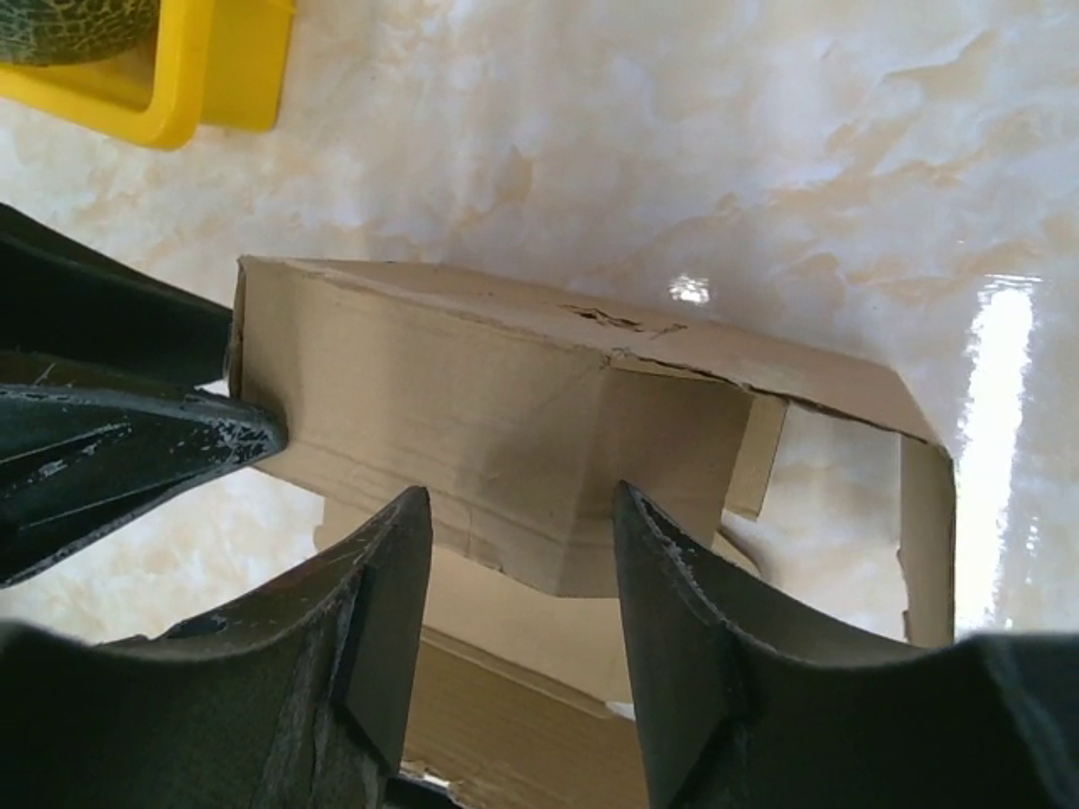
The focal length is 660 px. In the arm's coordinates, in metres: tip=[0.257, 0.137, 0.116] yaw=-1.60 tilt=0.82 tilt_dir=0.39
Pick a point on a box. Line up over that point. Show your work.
Box: at (515, 396)
Going straight down, the gripper lands at: (524, 498)
Offset right in the image ≈ -0.003 m
Offset up in the image ≈ 0.023 m
Image right, in the arm's axes = (cos(yaw), sin(yaw)) = (cos(-1.60), sin(-1.60)) = (-0.029, -1.000)
Image up, in the arm's axes = (-sin(yaw), cos(yaw)) = (1.000, -0.029)
Move = offset right × image right + offset up × image up = -0.003 × (-0.029, -1.000) + 0.023 × (1.000, -0.029) = (0.023, 0.002) m
New position = tip + move = (0.257, 0.137) + (0.023, 0.002) = (0.280, 0.139) m
Distance to move = √(0.023² + 0.002²) = 0.023 m
Lined up to begin with (within 0.02 m)? 0.023 ≥ 0.02, so no
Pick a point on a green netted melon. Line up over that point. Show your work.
Green netted melon: at (42, 32)
Going straight down, the gripper lands at: (524, 498)
Offset right in the image ≈ -0.203 m
Offset up in the image ≈ 0.141 m
Image right, in the arm's axes = (cos(yaw), sin(yaw)) = (cos(-1.60), sin(-1.60)) = (-0.029, -1.000)
Image up, in the arm's axes = (-sin(yaw), cos(yaw)) = (1.000, -0.029)
Move = offset right × image right + offset up × image up = -0.203 × (-0.029, -1.000) + 0.141 × (1.000, -0.029) = (0.147, 0.199) m
New position = tip + move = (0.257, 0.137) + (0.147, 0.199) = (0.404, 0.336) m
Distance to move = √(0.147² + 0.199²) = 0.247 m
Lined up to begin with (within 0.02 m)? 0.247 ≥ 0.02, so no
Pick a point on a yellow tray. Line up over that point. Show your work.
Yellow tray: at (211, 68)
Going straight down, the gripper lands at: (524, 498)
Offset right in the image ≈ -0.152 m
Offset up in the image ≈ 0.131 m
Image right, in the arm's axes = (cos(yaw), sin(yaw)) = (cos(-1.60), sin(-1.60)) = (-0.029, -1.000)
Image up, in the arm's axes = (-sin(yaw), cos(yaw)) = (1.000, -0.029)
Move = offset right × image right + offset up × image up = -0.152 × (-0.029, -1.000) + 0.131 × (1.000, -0.029) = (0.135, 0.148) m
New position = tip + move = (0.257, 0.137) + (0.135, 0.148) = (0.392, 0.285) m
Distance to move = √(0.135² + 0.148²) = 0.200 m
Lined up to begin with (within 0.02 m)? 0.200 ≥ 0.02, so no
